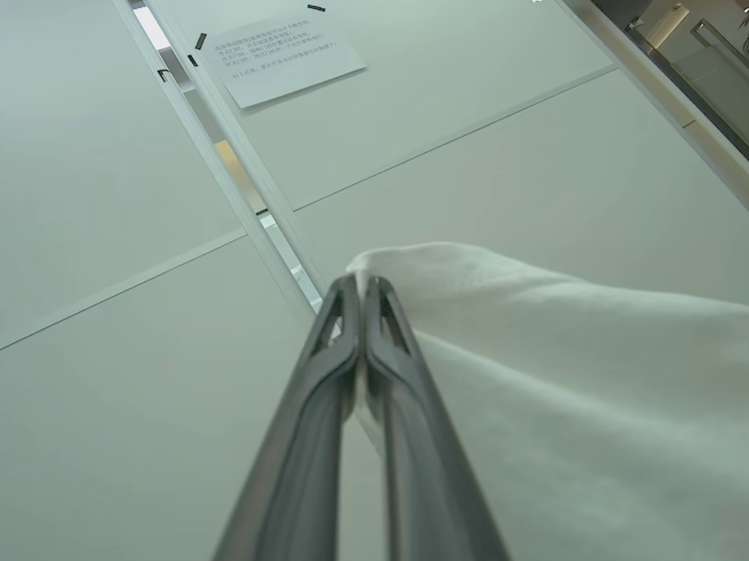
Q1. The taped paper notice, length end to end?
A1. It's 24 centimetres long.

Q2. Find the depth of the taped paper notice.
A2. I'd say 75 centimetres.

